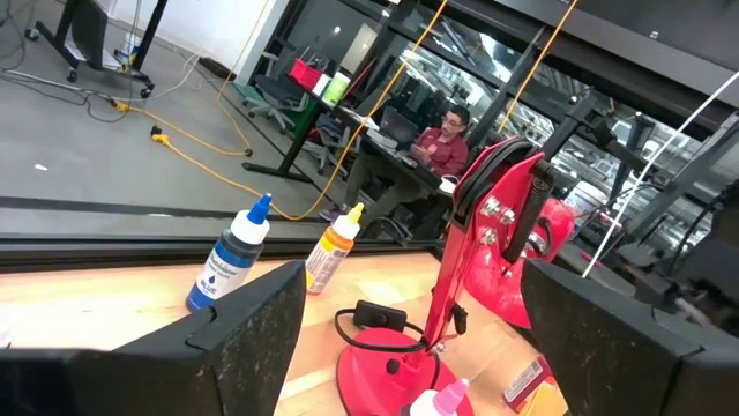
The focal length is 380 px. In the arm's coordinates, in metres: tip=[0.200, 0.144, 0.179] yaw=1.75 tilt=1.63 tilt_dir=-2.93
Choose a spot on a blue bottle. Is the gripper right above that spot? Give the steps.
Blue bottle: at (231, 257)
Going straight down, the gripper lands: below the image
Error right in the image ≈ -0.061 m
Error up in the image ≈ 0.173 m
Image right, in the arm's axes = (cos(yaw), sin(yaw)) = (cos(1.75), sin(1.75)) = (-0.178, 0.984)
Image up, in the arm's axes = (-sin(yaw), cos(yaw)) = (-0.984, -0.178)
Move = error right × image right + error up × image up = -0.061 × (-0.178, 0.984) + 0.173 × (-0.984, -0.178) = (-0.159, -0.091) m
Target = tip + move = (0.200, 0.144) + (-0.159, -0.091) = (0.041, 0.053) m
Distance to move = √((-0.159)² + (-0.091)²) = 0.183 m
Lined up (within 0.02 m)? 0.183 ≥ 0.02, so no
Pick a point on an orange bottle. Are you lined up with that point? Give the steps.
Orange bottle: at (331, 251)
Going straight down, the gripper lands: below the image
Error right in the image ≈ 0.017 m
Error up in the image ≈ 0.289 m
Image right, in the arm's axes = (cos(yaw), sin(yaw)) = (cos(1.75), sin(1.75)) = (-0.178, 0.984)
Image up, in the arm's axes = (-sin(yaw), cos(yaw)) = (-0.984, -0.178)
Move = error right × image right + error up × image up = 0.017 × (-0.178, 0.984) + 0.289 × (-0.984, -0.178) = (-0.287, -0.035) m
Target = tip + move = (0.200, 0.144) + (-0.287, -0.035) = (-0.087, 0.109) m
Distance to move = √((-0.287)² + (-0.035)²) = 0.289 m
Lined up (within 0.02 m)? 0.289 ≥ 0.02, so no
